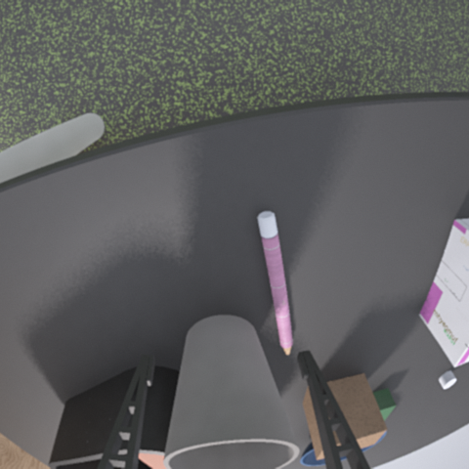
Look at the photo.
Operator: If I'm the end effector, what's the offset to the cup seen at (227, 403) from my fingertips (millimeters)? Say it as you would aloud.
Robot: Right two millimetres, then down thirty-five millimetres, then back five millimetres
Operator: For pointing straight at the block seen at (384, 402), is the needed shift up or down in the camera frame?
Robot: Down
Operator: Is the box seen at (354, 409) to the gripper's left or to its right?
Robot: Right
Operator: The block seen at (384, 402) — how far ahead of the fingertips along the approach axis (millimeters)? Say it as you would aloud.
Robot: Fifty-nine millimetres
